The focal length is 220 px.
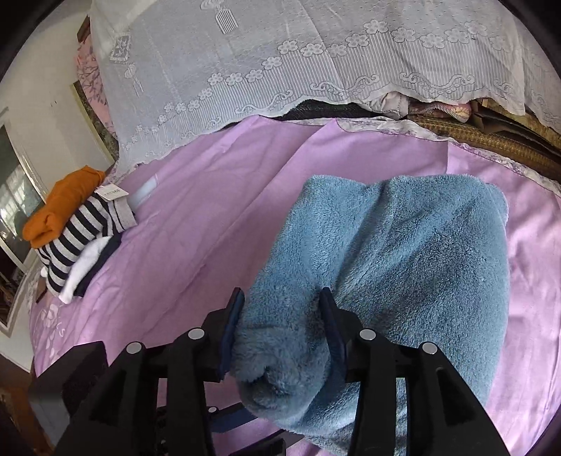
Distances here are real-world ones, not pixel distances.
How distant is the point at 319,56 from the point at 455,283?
0.528m

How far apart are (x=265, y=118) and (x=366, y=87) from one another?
0.268m

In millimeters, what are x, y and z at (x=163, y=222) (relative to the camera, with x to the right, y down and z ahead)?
(-218, -29, 357)

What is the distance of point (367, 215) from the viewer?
162 millimetres

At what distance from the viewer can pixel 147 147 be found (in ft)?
2.257

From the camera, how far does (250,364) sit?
0.081 m

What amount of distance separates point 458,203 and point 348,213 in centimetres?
10.4

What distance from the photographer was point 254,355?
8.3 cm

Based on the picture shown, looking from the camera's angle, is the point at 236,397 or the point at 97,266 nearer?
the point at 236,397

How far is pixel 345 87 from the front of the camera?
1.336 ft

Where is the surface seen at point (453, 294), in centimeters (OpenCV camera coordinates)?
(10.8, 3.5, 10.0)

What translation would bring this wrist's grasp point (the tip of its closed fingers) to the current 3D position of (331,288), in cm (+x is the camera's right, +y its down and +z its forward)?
(3.0, -0.5, 0.2)

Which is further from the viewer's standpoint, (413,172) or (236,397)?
(413,172)

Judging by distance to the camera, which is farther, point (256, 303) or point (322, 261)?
point (322, 261)

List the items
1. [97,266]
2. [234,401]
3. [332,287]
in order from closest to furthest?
[332,287], [234,401], [97,266]

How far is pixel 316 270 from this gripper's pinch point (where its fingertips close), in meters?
0.026

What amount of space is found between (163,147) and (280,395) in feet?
2.774

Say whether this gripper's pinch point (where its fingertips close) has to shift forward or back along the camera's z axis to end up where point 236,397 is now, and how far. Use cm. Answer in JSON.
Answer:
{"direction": "forward", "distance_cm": 2.7}

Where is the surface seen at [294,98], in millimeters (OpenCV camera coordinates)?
(34, -363, 474)

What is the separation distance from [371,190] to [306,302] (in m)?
0.115

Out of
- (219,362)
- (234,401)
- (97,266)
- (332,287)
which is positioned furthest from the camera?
(97,266)

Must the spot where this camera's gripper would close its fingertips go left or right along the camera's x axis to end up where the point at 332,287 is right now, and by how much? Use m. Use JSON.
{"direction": "right", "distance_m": 0.031}

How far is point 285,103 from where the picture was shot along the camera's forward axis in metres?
0.490

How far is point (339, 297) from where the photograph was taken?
129mm

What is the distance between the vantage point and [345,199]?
0.548 ft

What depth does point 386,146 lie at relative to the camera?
313 millimetres

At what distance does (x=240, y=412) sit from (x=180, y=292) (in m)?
0.178
